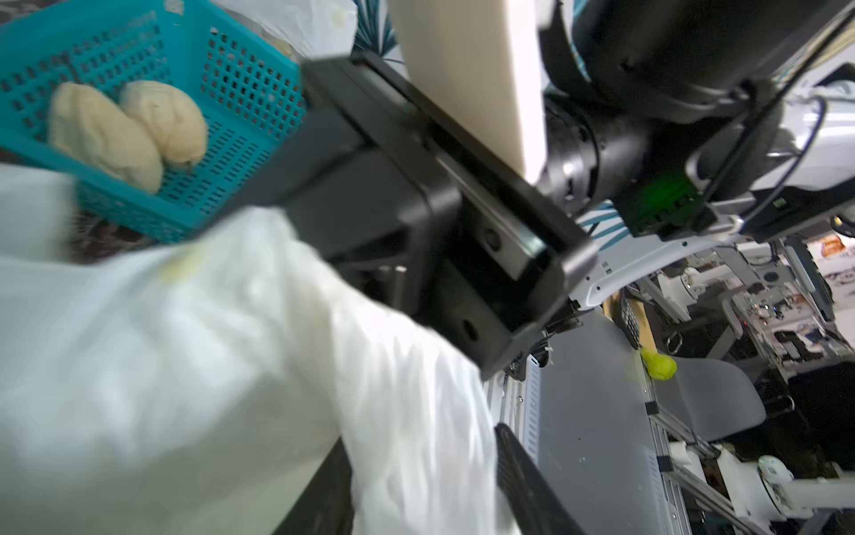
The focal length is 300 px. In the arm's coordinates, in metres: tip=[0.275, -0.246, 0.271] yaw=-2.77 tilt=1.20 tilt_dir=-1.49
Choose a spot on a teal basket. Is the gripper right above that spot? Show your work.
Teal basket: at (99, 43)
Where the gripper would land: (258, 478)
Gap right in the image ≈ -0.238 m
Gap up in the image ≈ 0.291 m
Image right, in the arm's axes = (cos(yaw), sin(yaw)) = (cos(-2.77), sin(-2.77)) = (-0.932, -0.363)
Image up, in the arm's axes = (-sin(yaw), cos(yaw)) = (0.363, -0.932)
Move = gap right × image right + gap up × image up = -0.238 × (-0.932, -0.363) + 0.291 × (0.363, -0.932) = (0.327, -0.185) m
Target = tip + move = (0.275, -0.246) + (0.327, -0.185) = (0.602, -0.431) m
Distance to move = √(0.327² + (-0.185)²) = 0.376 m
Lined up (within 0.02 m)? 0.376 ≥ 0.02, so no
